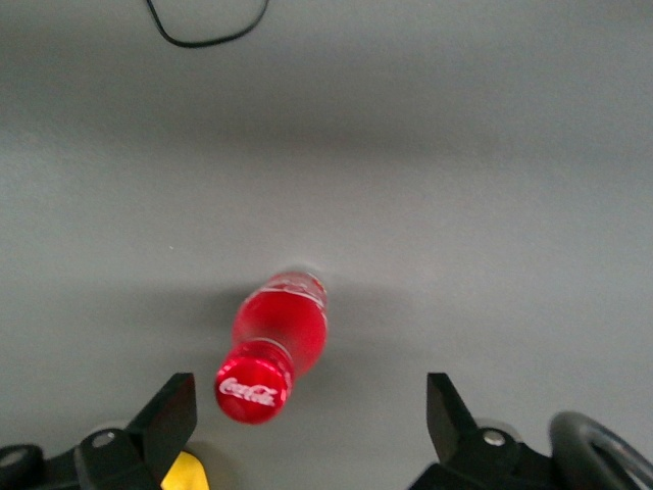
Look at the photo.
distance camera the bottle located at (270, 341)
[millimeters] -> about 149 mm
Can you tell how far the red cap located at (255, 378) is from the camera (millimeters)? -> about 134 mm
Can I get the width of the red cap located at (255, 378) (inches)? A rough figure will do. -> about 1 in
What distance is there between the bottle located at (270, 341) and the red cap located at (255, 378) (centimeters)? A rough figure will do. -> about 2 cm
